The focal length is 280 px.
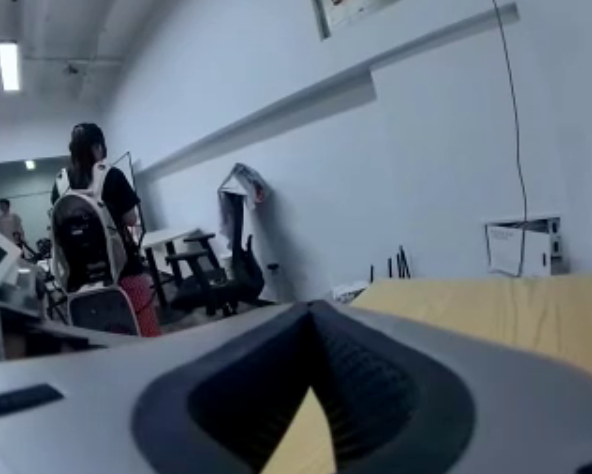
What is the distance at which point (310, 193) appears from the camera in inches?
63.71

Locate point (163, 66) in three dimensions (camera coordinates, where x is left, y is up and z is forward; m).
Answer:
(1.266, 1.520, 2.179)

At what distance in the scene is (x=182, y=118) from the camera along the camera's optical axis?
7.020ft

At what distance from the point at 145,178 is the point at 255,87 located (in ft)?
8.249

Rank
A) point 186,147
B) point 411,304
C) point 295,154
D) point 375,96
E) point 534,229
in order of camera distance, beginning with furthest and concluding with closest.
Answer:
point 186,147
point 295,154
point 375,96
point 534,229
point 411,304

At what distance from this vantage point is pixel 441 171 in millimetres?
1032

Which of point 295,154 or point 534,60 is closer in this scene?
point 534,60

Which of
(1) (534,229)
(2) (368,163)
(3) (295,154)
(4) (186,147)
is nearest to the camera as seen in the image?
(1) (534,229)

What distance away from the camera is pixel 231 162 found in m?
2.037

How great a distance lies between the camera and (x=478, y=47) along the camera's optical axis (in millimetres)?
758

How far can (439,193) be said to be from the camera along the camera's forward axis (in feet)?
3.512

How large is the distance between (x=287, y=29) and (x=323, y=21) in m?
0.220

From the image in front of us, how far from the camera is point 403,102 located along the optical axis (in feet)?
3.368

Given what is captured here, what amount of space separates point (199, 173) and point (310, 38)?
1595mm

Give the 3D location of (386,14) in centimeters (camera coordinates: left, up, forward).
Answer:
(-37.4, 89.2, 88.3)

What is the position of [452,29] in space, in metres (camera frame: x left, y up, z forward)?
(-0.592, 0.747, 0.774)

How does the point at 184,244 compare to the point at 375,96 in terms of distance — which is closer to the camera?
the point at 375,96

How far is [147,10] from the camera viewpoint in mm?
2121

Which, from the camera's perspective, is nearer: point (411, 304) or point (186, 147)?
point (411, 304)

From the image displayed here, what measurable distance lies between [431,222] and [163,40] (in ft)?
8.872

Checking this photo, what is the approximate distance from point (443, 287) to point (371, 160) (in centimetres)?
87.2

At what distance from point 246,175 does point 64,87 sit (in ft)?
13.220

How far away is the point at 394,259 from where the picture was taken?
1382mm
